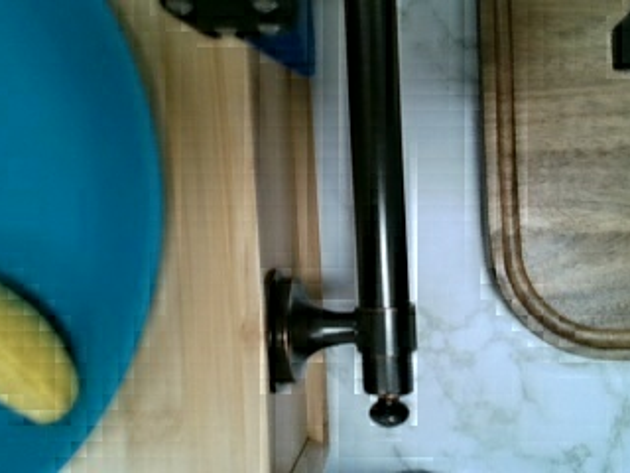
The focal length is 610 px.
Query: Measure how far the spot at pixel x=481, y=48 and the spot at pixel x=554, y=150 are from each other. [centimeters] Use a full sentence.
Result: Taking depth into account, the spot at pixel x=481, y=48 and the spot at pixel x=554, y=150 are 6.3 centimeters apart.
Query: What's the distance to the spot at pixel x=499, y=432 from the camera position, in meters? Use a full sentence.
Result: The camera sees the spot at pixel x=499, y=432 at a depth of 0.323 meters.
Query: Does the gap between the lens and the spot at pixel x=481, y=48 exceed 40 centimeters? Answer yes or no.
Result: No.
